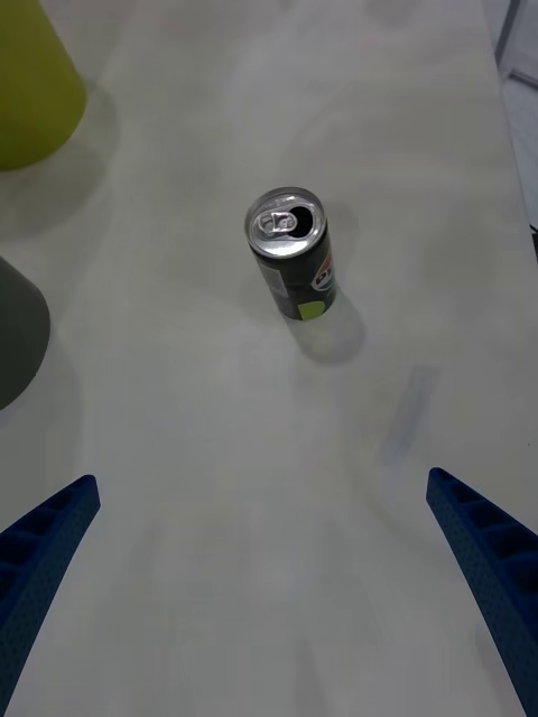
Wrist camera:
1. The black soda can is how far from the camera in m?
about 0.272 m
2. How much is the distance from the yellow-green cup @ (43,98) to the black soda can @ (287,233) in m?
about 0.349 m
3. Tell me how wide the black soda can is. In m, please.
about 0.047 m
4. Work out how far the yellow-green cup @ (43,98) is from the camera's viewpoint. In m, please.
about 0.442 m
